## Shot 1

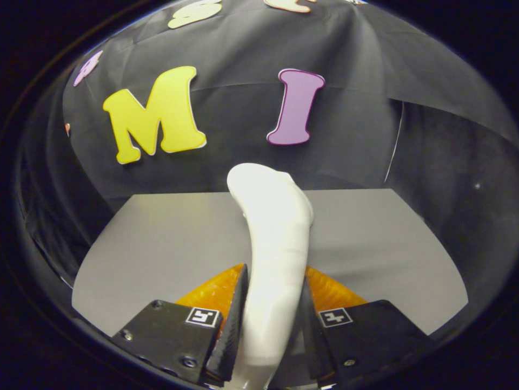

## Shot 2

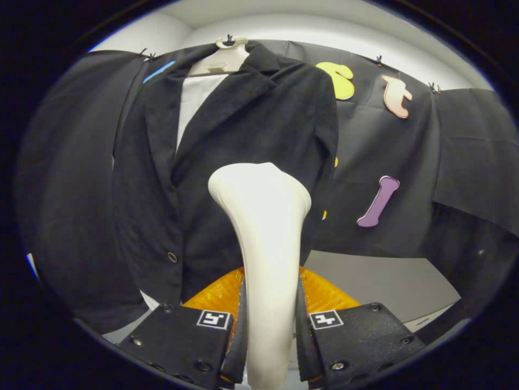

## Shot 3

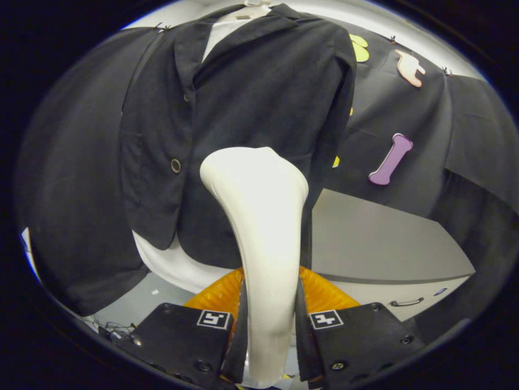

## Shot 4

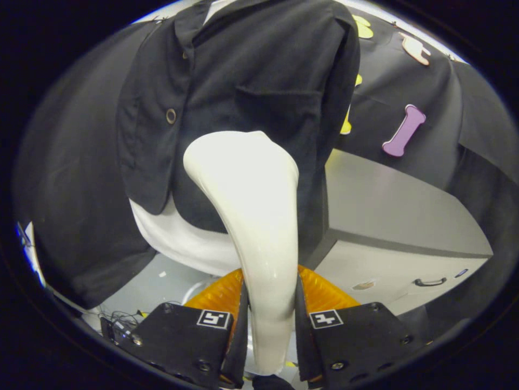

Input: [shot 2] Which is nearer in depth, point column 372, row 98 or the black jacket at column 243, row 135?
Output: black jacket at column 243, row 135
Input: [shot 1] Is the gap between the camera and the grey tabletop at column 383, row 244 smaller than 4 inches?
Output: nope
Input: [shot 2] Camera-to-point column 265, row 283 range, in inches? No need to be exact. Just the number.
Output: 4
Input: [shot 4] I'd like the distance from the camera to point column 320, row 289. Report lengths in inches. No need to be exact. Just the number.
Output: 3
